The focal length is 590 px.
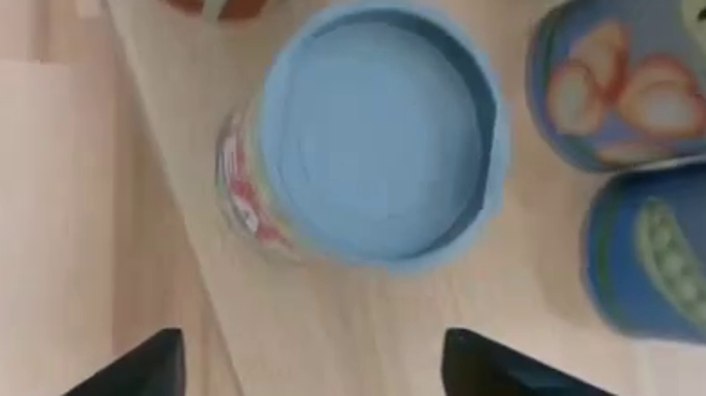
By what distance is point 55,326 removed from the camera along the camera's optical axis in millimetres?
285

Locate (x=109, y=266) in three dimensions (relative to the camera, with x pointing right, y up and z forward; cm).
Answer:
(-13.1, -3.7, 29.9)

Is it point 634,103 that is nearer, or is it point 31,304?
point 634,103

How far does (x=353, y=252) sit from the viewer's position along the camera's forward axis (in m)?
0.126

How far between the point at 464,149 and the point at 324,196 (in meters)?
0.037

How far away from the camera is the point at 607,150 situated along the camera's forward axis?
0.217m

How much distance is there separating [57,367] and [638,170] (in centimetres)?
28.1

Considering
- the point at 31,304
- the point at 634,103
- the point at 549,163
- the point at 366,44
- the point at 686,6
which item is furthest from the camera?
the point at 31,304

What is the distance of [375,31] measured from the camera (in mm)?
142

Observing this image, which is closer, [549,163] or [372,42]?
[372,42]

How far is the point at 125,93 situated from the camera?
1.020 feet

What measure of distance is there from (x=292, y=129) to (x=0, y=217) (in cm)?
22.4

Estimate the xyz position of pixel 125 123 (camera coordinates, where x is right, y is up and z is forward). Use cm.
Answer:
(-12.4, 4.1, 30.9)

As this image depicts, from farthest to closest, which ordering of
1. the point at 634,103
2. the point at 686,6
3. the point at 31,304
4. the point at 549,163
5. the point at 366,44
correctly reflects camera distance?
the point at 31,304
the point at 549,163
the point at 634,103
the point at 686,6
the point at 366,44

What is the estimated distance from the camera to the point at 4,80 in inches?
11.22

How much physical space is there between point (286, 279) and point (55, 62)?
202 millimetres

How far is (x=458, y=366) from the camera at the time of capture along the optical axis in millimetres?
102

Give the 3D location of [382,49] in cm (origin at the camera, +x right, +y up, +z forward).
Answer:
(0.6, 3.4, 14.2)

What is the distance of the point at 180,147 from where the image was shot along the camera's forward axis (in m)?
0.175

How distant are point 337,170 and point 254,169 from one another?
1.9 centimetres

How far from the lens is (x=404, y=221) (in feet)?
0.444

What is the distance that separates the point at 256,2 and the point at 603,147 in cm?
12.7

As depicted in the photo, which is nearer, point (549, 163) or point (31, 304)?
point (549, 163)
